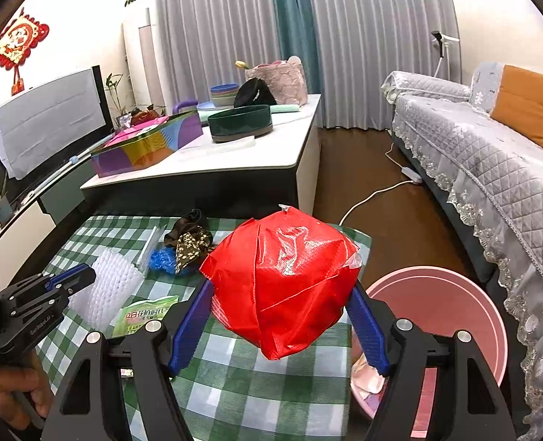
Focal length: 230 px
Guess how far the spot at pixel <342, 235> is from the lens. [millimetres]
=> 109
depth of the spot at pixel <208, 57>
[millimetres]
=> 1757
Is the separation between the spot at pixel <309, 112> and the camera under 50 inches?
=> Yep
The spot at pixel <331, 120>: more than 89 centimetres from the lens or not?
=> Yep
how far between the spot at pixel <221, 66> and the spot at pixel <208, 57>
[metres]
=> 0.181
